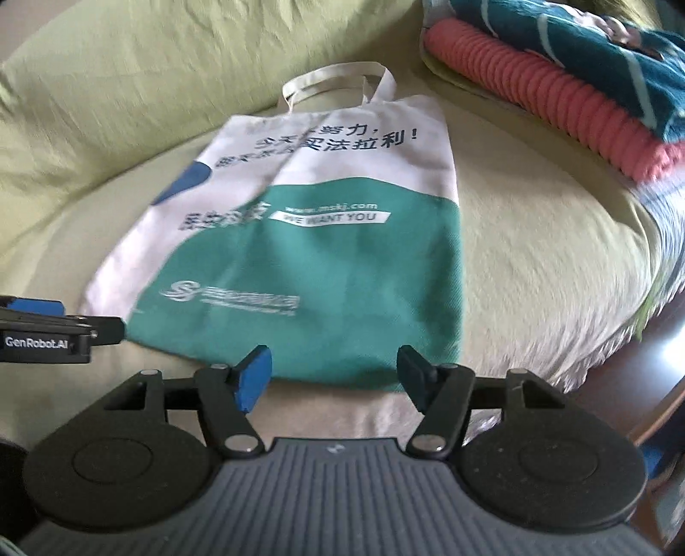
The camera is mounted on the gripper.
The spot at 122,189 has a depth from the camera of 45.8 cm.
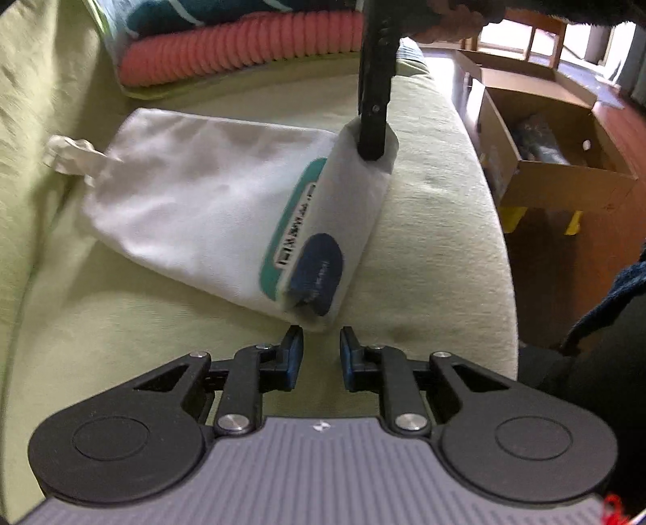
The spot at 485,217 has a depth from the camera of 20.9 cm.
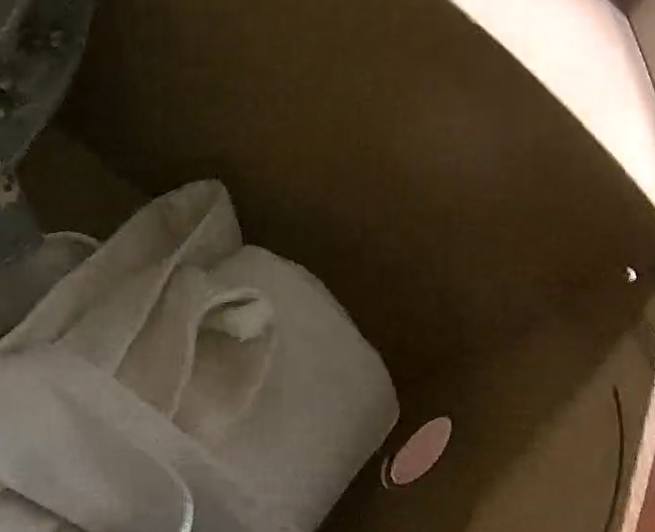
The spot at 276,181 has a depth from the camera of 20.9 cm.
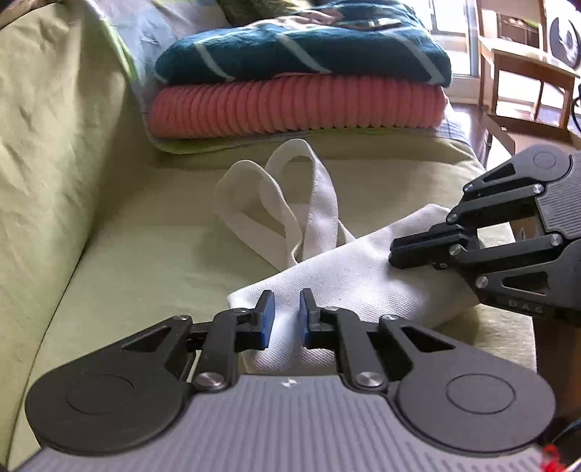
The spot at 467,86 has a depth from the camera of 101.2 cm.
